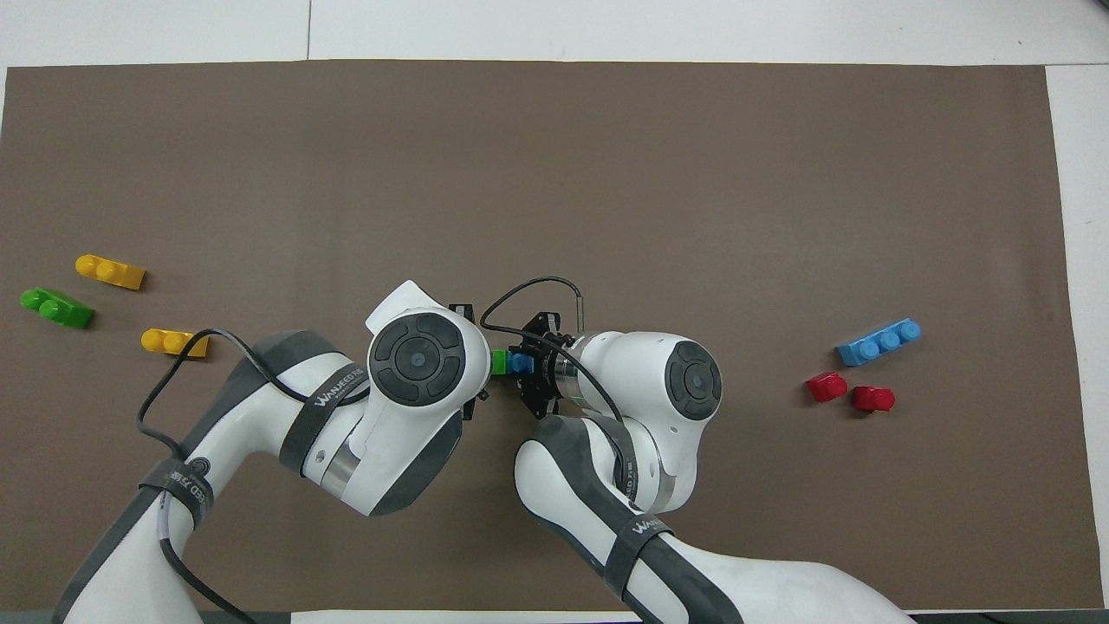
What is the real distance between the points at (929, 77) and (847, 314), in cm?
38.7
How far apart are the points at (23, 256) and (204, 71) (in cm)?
38.0
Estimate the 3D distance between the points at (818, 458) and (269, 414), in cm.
71.6
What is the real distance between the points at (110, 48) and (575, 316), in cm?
82.9
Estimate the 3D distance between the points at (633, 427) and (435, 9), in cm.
72.9
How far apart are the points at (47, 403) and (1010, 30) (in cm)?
153.2
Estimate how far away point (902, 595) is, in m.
0.814
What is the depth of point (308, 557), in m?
0.815
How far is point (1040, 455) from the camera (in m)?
0.842
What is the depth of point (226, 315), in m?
0.851
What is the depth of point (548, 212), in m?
0.879
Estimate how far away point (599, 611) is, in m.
0.811
